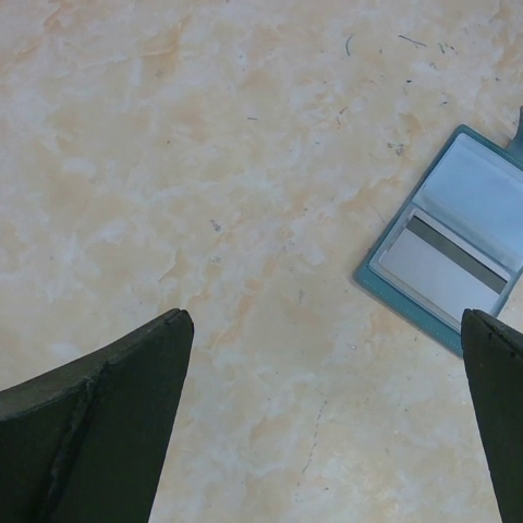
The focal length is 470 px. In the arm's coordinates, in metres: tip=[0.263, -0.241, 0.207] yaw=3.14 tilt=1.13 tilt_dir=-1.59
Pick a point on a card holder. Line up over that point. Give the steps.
Card holder: at (457, 245)
Going straight down, the gripper lands at: (315, 358)
Error right in the picture: about 0.105 m
Error up in the picture: about 0.082 m
Picture right, in the arm's axes = (cos(yaw), sin(yaw)) = (cos(3.14), sin(3.14)) = (-1.000, 0.002)
Picture up, in the arm's axes = (-sin(yaw), cos(yaw)) = (-0.002, -1.000)
Move = error right * picture right + error up * picture up = 0.105 * (-1.000, 0.002) + 0.082 * (-0.002, -1.000) = (-0.105, -0.082) m
New position = tip + move = (0.263, -0.241) + (-0.105, -0.082) = (0.158, -0.323) m
Length of the move = sqrt((-0.105)^2 + (-0.082)^2) = 0.133 m
Lined up before moving (within 0.02 m)? 0.133 >= 0.02, so no
